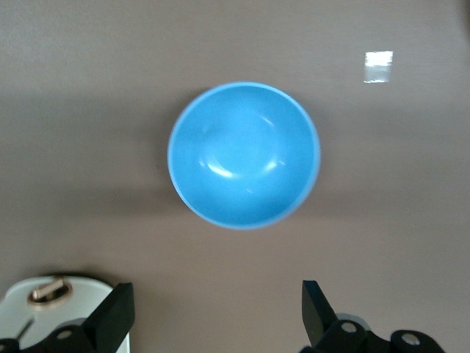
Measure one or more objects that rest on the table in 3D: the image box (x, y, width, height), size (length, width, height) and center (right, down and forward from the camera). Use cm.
blue bowl: [167, 82, 153, 147], [13.1, 13.1, 5.4], [0.8, -2.1, 28.0] cm

